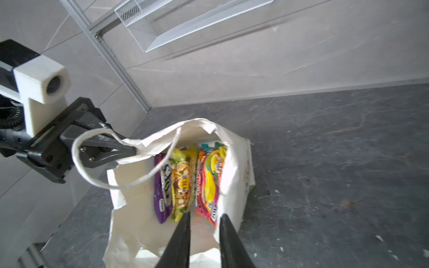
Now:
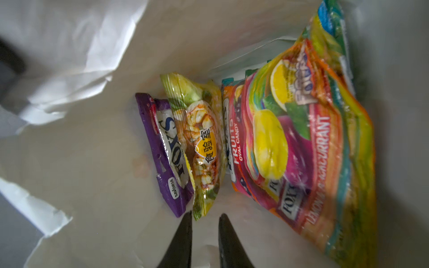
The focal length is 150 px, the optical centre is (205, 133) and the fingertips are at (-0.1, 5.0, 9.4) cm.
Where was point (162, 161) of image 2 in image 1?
[159, 188]
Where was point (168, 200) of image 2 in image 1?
[157, 211]
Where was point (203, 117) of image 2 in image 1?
[184, 168]
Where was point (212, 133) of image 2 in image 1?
[187, 177]
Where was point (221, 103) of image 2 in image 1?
[196, 161]
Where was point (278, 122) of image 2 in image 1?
[212, 177]
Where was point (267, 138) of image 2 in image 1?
[209, 183]
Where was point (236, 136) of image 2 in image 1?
[199, 180]
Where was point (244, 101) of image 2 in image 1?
[203, 164]
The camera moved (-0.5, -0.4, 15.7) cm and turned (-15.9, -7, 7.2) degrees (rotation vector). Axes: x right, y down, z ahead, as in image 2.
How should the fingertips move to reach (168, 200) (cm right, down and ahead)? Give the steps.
In image 1: (157, 211)
Lens distortion: small, but non-square pixels can throw off triangulation
Depth by eye: about 17.4 cm
Right of the camera: about -4.2 cm
Down from the camera: about 7.2 cm
From the fingertips = (right, down, depth) - fingertips = (-4.2, 7.2, 17.4) - (-0.1, 5.0, 9.4) = (-4.1, 2.2, 8.0) cm
Between the fingers? no
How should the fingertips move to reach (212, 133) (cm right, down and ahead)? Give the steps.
In image 1: (187, 177)
Lens distortion: small
With the camera's turn undone = (187, 177) rotated by (15.9, 7, -7.2) degrees = (209, 135)
Shift in x = 209 - 212 = -3 px, too small to triangulate
Depth by eye: about 14.1 cm
Right of the camera = (x - centre x) * depth / focal length = (212 - 205) * 14.1 / 150 = 0.7 cm
Down from the camera = (y - centre y) * depth / focal length = (133 - 133) * 14.1 / 150 = 0.0 cm
From the fingertips = (right, down, depth) - fingertips = (0.7, 0.0, 14.1) - (-0.1, 5.0, 9.4) = (0.8, -5.0, 4.7) cm
Between the fingers? no
